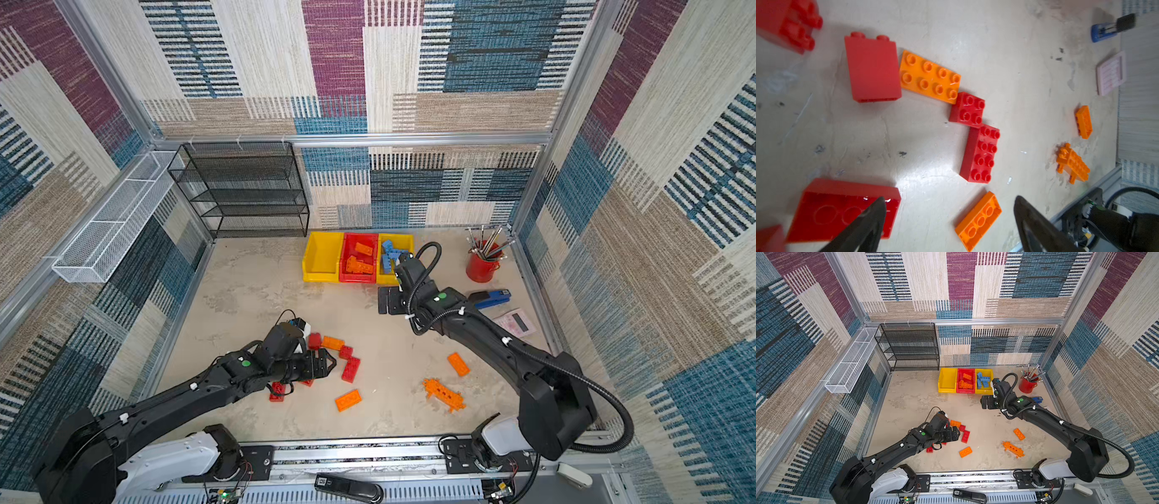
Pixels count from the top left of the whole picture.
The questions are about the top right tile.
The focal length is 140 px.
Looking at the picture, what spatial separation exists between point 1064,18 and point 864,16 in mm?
346

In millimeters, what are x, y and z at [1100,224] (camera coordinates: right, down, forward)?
(316, 201, 296)

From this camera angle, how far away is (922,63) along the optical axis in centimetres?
13.7

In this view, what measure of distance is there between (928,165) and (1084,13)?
44.6 centimetres

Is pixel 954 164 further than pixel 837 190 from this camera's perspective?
Yes

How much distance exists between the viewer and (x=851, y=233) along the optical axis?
2.44 inches

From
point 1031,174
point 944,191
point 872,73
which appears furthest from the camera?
point 1031,174

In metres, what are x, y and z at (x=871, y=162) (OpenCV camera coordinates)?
(-0.071, 0.035, 0.128)

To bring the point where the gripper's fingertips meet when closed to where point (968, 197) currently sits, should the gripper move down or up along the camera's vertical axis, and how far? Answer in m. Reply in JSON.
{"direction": "down", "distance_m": 0.041}

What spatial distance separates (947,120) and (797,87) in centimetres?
12.6

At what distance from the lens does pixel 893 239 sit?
0.462 ft

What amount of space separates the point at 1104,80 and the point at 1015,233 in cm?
40.8

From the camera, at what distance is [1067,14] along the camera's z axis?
276 millimetres

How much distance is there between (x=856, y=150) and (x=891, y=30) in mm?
106

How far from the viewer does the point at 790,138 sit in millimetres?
103

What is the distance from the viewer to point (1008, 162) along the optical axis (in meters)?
0.215

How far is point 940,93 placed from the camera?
0.469 feet

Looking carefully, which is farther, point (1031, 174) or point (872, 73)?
point (1031, 174)

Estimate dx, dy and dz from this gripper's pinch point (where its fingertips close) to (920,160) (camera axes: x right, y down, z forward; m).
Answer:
(-0.029, -0.012, 0.056)

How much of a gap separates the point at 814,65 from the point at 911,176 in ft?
0.391

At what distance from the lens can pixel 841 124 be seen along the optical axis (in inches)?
4.61

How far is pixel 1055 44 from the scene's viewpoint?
0.852ft

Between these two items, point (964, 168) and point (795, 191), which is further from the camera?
point (964, 168)

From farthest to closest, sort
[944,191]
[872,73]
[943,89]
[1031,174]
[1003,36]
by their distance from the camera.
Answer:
[1031,174] → [1003,36] → [944,191] → [943,89] → [872,73]

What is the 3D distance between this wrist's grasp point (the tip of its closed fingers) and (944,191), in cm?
7.6

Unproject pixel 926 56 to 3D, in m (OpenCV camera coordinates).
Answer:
(-0.024, -0.063, 0.148)

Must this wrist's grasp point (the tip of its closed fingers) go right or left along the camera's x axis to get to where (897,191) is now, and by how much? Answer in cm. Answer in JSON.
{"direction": "left", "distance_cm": 4.7}
